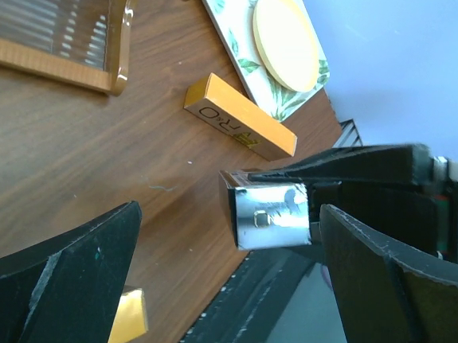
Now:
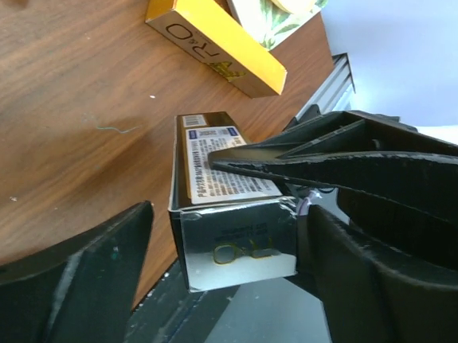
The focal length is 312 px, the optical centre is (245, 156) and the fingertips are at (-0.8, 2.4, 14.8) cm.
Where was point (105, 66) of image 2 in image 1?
[156, 141]
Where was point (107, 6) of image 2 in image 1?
[157, 99]
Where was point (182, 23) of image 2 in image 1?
[211, 106]
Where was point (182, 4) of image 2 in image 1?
[211, 93]
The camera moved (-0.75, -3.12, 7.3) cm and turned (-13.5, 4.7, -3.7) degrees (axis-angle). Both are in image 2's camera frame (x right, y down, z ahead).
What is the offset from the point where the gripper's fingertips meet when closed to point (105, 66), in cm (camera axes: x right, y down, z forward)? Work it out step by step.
Same point in image 1: (156, 141)
Lens distortion: small
Corrected for the turn = (156, 141) rotated by (13.5, -4.7, 3.7) degrees = (127, 56)
Disparity in x = 127 - 105 = 22 px
Pixels from centre = 127 - 245 = -118 px
Depth = (focal length × move right - pixels from centre × move ahead) / disparity = (312 × (-0.75) - (-118) × 7.3) / 22 = (-234 - (-861.4)) / 22 = 627.4 / 22 = 28.5 cm
Right of the camera ≈ -13.0 cm
Down from the camera ≈ -8.4 cm
Offset = (right, down, depth) - fingertips = (-13.0, -8.4, 28.5) - (-0.8, 2.4, 14.8) = (-12.2, -10.8, 13.7) cm
Between the fingers? no
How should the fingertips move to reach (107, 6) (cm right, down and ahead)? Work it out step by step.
Same point in image 1: (157, 99)
Lens distortion: small, but the parallax is too slight for a reliable depth
Depth by eye ≈ 28.0 cm
Right of the camera ≈ -12.6 cm
Down from the camera ≈ -13.7 cm
Offset = (right, down, depth) - fingertips = (-12.6, -13.7, 28.0) - (-0.8, 2.4, 14.8) = (-11.8, -16.1, 13.2) cm
Between the fingers? no
